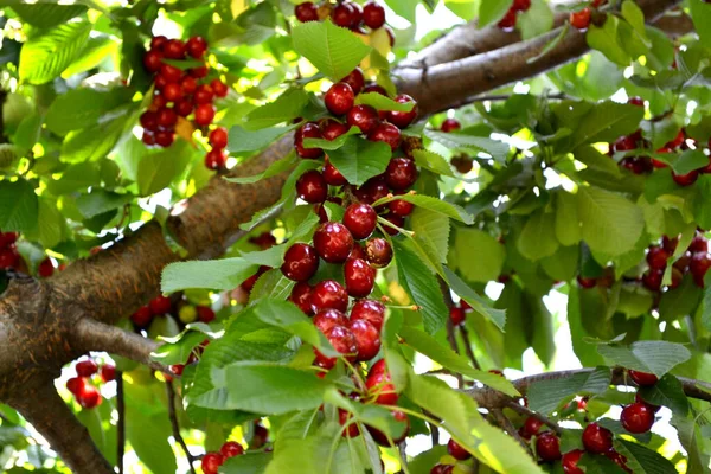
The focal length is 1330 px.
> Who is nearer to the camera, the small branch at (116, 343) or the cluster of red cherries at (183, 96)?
small branch
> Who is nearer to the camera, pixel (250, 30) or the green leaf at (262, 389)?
green leaf at (262, 389)
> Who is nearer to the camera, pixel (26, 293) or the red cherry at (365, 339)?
red cherry at (365, 339)
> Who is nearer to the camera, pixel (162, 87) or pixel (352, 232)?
pixel (352, 232)
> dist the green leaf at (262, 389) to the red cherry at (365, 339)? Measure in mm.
76
